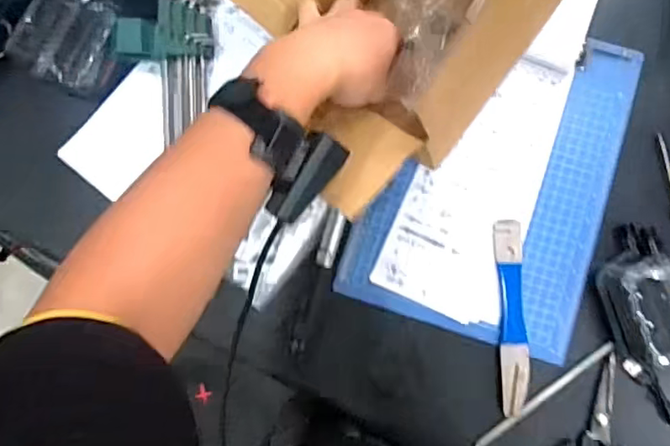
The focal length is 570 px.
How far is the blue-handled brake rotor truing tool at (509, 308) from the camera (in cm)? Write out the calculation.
Opposite edges: (506, 220), (517, 414)
Actual span across the line of sight ≈ 18.0 cm
Span in the image = sqrt((517 - 506)^2 + (414 - 220)^2) = 194 px
Depth = focal length * actual span / span in the image = 570 * 18.0 / 194 = 52.9 cm
